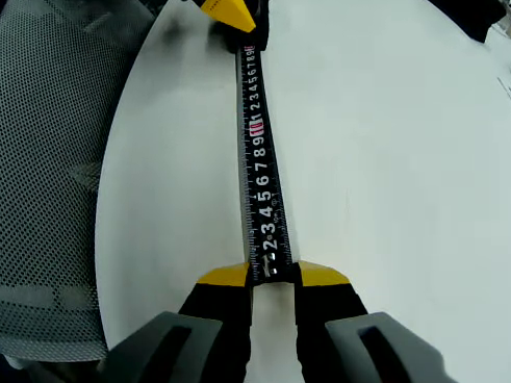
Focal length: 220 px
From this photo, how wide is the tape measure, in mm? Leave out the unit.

23

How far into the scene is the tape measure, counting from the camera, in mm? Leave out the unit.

124

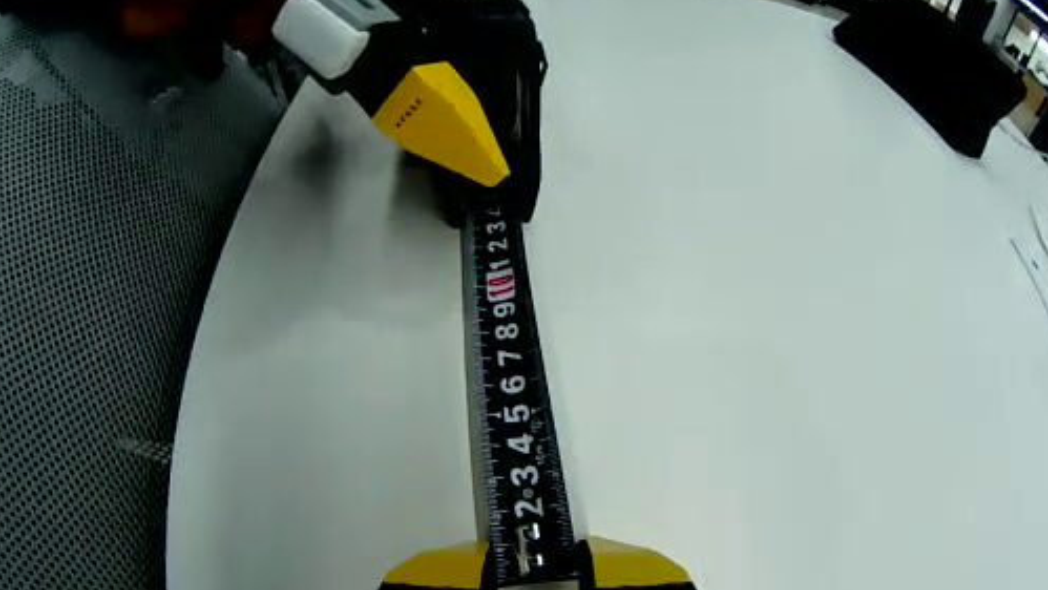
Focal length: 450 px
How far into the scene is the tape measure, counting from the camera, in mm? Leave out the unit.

125

